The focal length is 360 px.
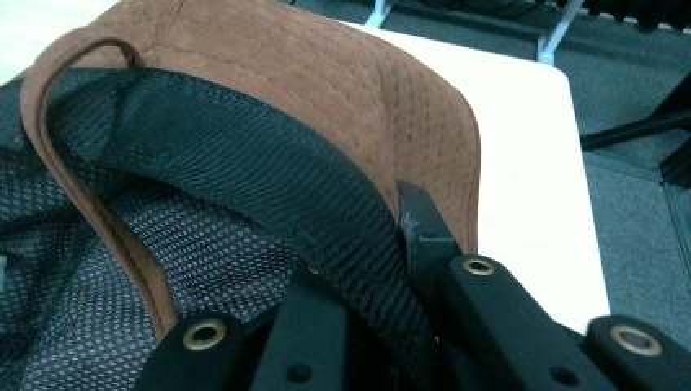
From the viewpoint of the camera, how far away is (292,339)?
56mm

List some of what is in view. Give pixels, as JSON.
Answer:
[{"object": "thin brown cord", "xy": [100, 202]}]

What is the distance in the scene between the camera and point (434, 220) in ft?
0.288

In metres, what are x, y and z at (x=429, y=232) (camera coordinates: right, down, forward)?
(0.020, 0.009, 0.082)

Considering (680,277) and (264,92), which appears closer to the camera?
(264,92)

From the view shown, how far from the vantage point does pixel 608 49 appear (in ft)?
5.144

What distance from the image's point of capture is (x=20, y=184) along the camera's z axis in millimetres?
89

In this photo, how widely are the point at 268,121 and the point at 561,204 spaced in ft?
0.921

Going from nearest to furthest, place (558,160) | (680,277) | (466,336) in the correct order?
(466,336) < (558,160) < (680,277)

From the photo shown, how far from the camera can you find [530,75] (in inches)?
15.33

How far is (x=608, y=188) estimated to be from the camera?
1.085 m

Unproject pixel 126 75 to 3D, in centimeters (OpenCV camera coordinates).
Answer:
(-5.6, -3.1, 9.1)

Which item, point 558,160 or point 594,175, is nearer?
point 558,160

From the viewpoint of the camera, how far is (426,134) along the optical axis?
159mm

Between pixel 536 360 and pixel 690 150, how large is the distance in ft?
4.654

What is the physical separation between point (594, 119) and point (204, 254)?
5.009ft

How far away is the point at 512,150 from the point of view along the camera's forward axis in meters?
0.318

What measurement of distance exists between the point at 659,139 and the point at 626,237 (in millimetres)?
473
